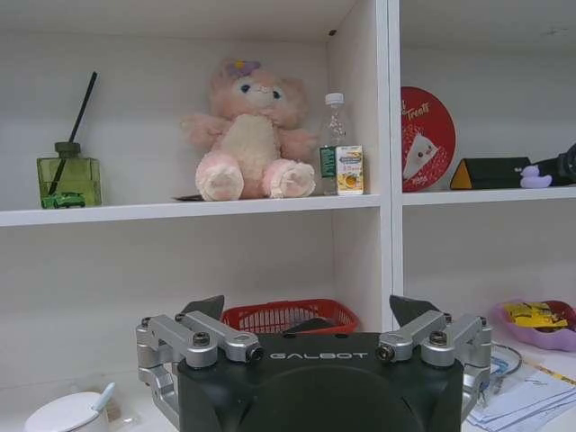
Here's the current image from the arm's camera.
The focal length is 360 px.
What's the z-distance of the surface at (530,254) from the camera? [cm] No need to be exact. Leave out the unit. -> 90
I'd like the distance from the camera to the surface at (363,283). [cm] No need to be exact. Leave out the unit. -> 64
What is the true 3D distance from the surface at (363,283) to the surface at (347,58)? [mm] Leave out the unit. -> 411
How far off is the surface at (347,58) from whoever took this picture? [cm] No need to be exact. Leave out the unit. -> 65
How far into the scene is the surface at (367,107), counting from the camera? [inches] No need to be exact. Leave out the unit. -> 23
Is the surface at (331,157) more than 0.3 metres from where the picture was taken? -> yep
